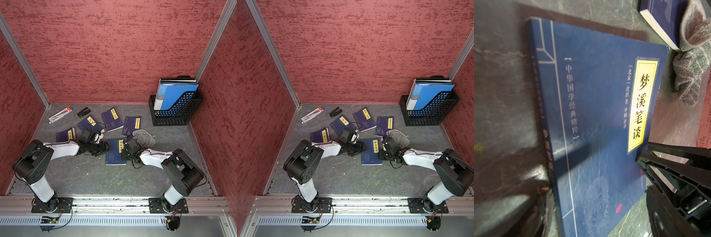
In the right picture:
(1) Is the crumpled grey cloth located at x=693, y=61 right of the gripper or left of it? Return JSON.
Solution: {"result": "right"}
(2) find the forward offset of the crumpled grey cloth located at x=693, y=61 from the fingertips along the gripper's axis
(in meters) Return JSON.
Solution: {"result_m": 0.162}
